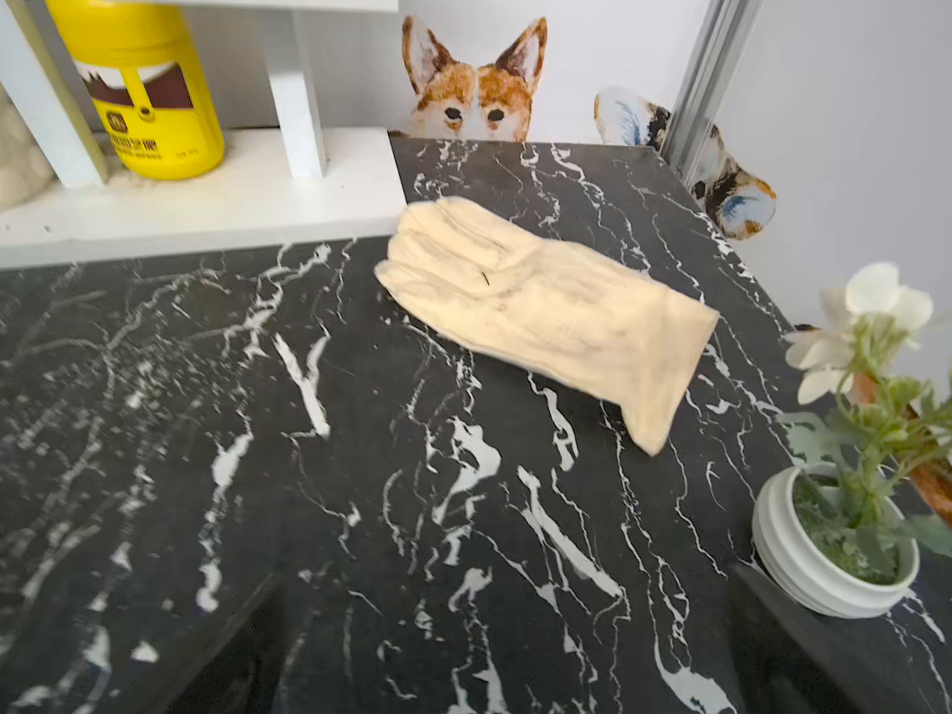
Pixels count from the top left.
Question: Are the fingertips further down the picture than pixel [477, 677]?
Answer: no

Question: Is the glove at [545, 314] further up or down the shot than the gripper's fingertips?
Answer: up

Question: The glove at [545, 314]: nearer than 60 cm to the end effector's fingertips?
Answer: yes

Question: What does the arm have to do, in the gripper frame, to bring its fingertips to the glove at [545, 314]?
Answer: right: 2.3 cm, then down: 4.5 cm, then forward: 23.1 cm

